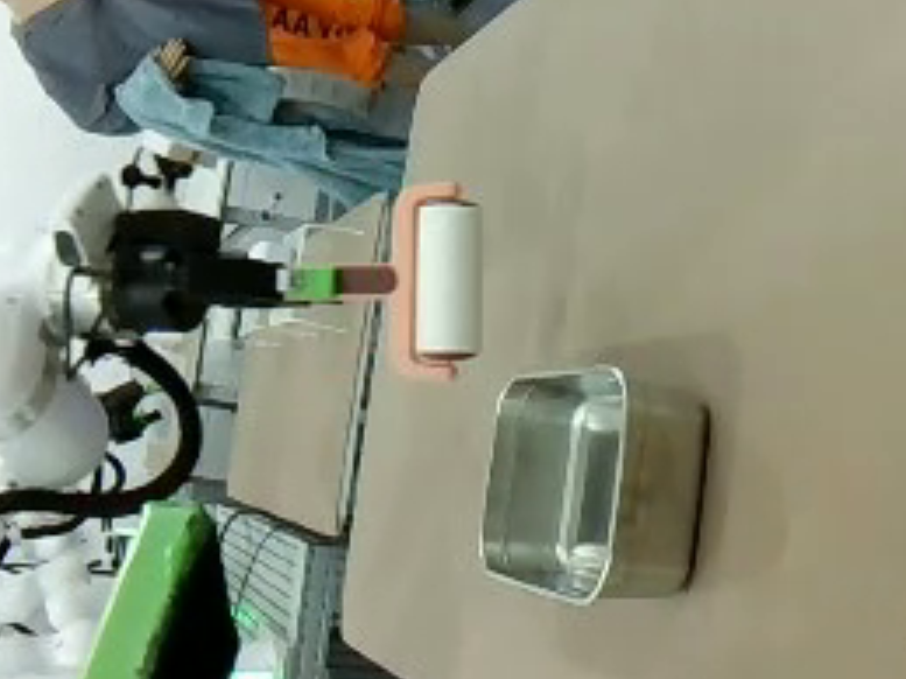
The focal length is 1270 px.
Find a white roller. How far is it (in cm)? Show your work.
Location: (449, 239)
Edges: (447, 204), (447, 358)
Apparent span = 358 - 204 = 154 px
Real span: about 10.3 cm
Depth = focal length * real span / apparent span = 1270 * 10.3 / 154 = 84.9 cm
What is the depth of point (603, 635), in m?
0.718
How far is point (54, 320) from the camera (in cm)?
87.5
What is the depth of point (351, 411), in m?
2.079
